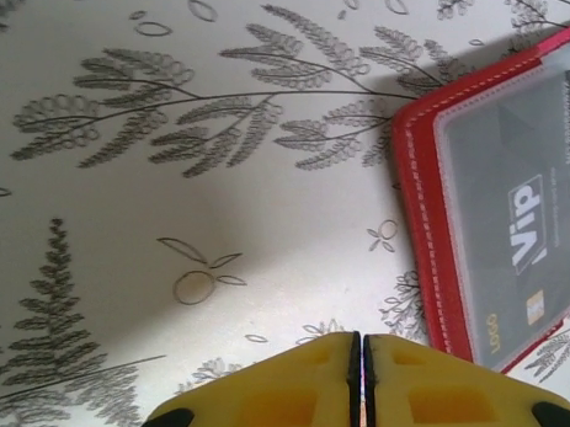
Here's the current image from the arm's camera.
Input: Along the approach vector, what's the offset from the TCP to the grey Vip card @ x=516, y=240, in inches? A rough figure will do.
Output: ~2 in
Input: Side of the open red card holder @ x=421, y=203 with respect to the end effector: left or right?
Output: Right
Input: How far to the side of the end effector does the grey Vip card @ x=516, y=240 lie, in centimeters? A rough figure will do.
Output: 5 cm right
